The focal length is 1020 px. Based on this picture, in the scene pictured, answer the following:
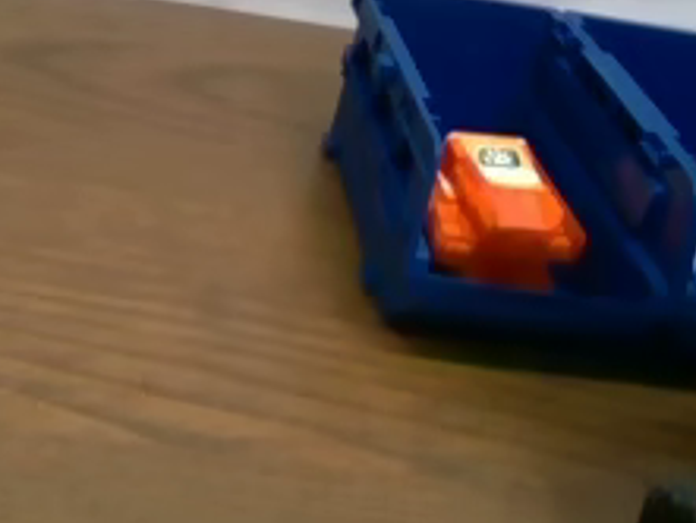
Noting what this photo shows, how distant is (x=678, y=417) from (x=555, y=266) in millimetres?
71

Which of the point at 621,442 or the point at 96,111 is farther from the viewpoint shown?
the point at 96,111

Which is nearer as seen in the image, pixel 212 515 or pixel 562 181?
pixel 212 515

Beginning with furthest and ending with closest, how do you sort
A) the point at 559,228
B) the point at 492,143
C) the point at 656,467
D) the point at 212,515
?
1. the point at 492,143
2. the point at 559,228
3. the point at 656,467
4. the point at 212,515

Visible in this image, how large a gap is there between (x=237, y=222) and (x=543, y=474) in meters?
0.155

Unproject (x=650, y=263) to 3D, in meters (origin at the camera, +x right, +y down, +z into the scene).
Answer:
(0.107, -0.001, 0.409)

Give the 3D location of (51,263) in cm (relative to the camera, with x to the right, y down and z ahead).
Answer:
(-11.3, 0.1, 38.1)

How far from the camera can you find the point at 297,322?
1.302 ft

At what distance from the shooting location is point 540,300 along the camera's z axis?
1.304 feet

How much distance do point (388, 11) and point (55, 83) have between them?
0.166 meters

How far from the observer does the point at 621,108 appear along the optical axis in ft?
1.420

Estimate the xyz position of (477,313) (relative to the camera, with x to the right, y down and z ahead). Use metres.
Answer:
(0.045, 0.018, 0.397)

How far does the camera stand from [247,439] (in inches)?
13.42

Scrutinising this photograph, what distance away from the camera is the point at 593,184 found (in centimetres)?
44.7

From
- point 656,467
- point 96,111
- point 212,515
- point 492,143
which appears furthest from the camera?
point 96,111

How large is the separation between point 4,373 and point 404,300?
14.8cm

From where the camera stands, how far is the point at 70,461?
0.311 m

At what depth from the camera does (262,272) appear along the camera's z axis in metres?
0.415

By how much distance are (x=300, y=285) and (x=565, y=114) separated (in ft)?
0.478

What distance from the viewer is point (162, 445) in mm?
328

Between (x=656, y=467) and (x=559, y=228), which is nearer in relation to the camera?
(x=656, y=467)

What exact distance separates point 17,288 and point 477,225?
0.178 metres

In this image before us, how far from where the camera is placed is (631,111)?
0.427m
